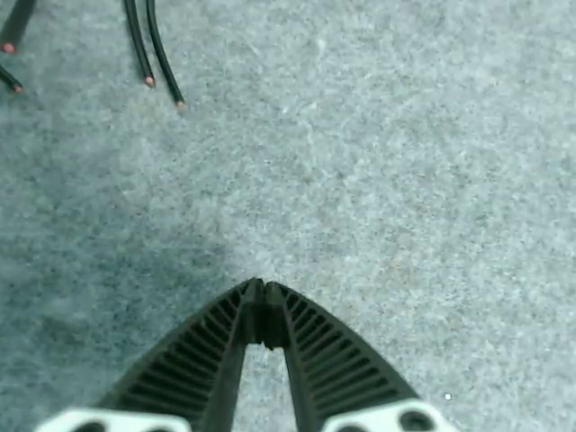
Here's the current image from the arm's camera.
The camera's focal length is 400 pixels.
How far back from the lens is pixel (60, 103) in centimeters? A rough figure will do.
15 centimeters
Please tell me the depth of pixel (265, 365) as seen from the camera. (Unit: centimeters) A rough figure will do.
14 centimeters
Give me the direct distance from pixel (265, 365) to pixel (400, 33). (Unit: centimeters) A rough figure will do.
16 centimeters
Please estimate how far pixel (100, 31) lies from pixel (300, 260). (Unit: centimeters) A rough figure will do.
12 centimeters
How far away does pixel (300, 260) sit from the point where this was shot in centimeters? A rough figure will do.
15 centimeters
